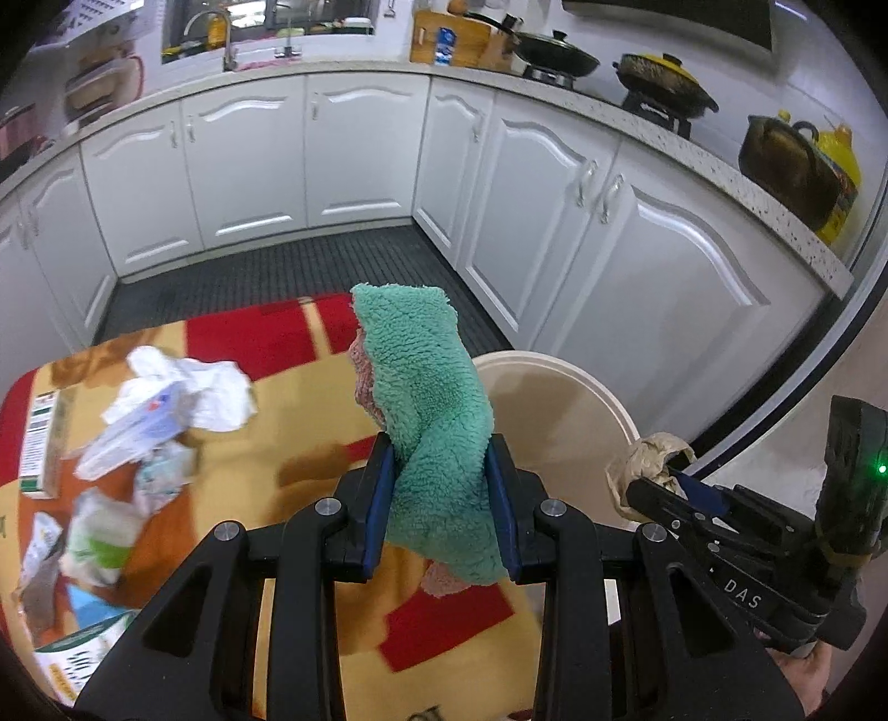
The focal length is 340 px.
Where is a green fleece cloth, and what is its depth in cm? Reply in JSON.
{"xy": [427, 421], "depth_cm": 11.1}
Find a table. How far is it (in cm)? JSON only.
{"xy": [311, 443], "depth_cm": 22.9}
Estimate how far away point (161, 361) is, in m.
0.220
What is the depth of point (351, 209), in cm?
130.9
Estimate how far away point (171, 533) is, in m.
0.160
